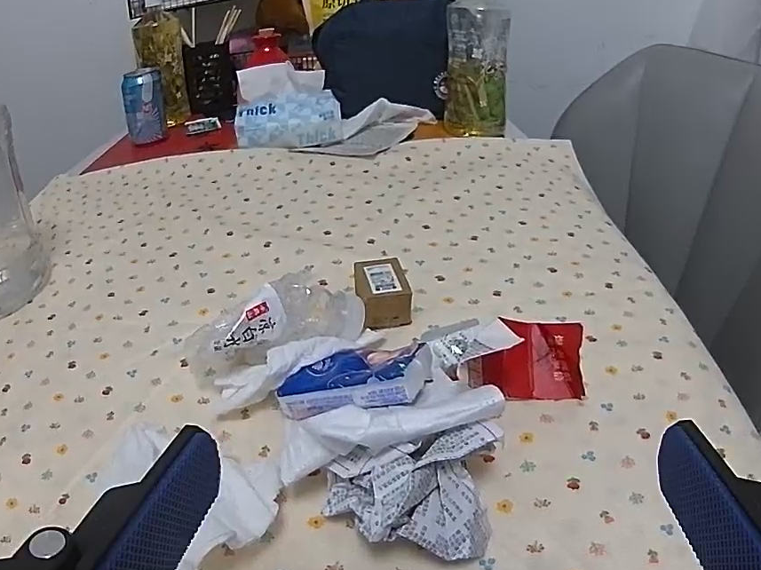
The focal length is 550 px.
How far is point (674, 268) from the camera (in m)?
0.726
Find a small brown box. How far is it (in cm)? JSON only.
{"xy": [384, 289], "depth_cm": 34.8}
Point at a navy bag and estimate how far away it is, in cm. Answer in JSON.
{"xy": [374, 45], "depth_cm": 72.8}
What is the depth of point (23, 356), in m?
0.313
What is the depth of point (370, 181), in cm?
58.3
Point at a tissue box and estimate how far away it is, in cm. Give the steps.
Pixel: (344, 378)
Edges: (277, 391), (430, 370)
Size in pixels = √((430 − 277)² + (391 − 370)²) = 154 px
Actual size ≈ 8.0 cm
Distance = focal length × actual size / size in pixels = 550 × 8.0 / 154 = 28.6 cm
